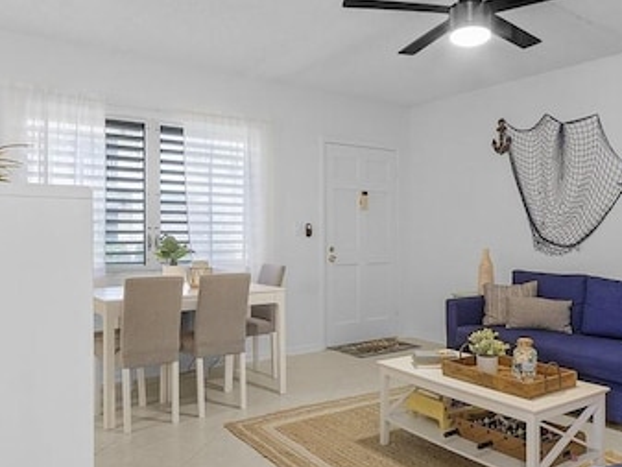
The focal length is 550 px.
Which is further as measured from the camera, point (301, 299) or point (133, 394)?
point (301, 299)

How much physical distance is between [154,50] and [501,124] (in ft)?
10.1

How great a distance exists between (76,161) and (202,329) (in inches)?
67.0

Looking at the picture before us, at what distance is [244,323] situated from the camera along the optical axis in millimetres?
3789

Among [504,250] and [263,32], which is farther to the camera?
[504,250]

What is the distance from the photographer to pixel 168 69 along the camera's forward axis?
15.6ft

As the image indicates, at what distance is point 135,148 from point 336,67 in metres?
1.80

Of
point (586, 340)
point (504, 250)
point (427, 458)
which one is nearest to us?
point (427, 458)

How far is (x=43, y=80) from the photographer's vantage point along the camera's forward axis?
4280mm

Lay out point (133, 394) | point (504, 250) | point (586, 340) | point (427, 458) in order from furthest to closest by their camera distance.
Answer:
1. point (504, 250)
2. point (133, 394)
3. point (586, 340)
4. point (427, 458)

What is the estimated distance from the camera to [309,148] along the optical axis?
18.0 feet

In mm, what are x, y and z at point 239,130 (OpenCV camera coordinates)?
(-624, -924, 5053)

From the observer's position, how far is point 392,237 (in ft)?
20.0

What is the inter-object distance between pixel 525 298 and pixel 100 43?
3.75 meters

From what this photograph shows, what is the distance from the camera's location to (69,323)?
93cm

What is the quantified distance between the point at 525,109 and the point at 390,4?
8.74 ft

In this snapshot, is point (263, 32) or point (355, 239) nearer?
point (263, 32)

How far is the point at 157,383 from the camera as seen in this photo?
448 centimetres

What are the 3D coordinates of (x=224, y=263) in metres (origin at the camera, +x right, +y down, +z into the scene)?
(-0.75, 0.27, 5.01)

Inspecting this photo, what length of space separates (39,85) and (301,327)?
298cm

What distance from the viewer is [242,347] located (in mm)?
3763

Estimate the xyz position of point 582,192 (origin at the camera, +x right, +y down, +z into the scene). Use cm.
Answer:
(227, -34, 438)

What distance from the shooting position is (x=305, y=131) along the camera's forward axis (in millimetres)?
5454
